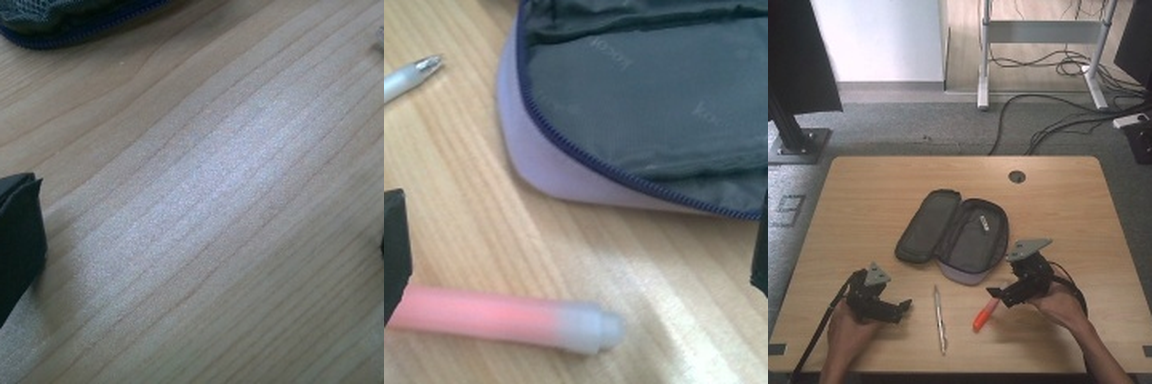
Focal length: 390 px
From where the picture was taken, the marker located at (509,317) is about 0.124 m away.
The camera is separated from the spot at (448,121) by 0.185 m.
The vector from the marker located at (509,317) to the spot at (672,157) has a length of 0.095 m.
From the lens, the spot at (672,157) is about 0.169 m away.
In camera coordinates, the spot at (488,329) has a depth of 0.124 m.
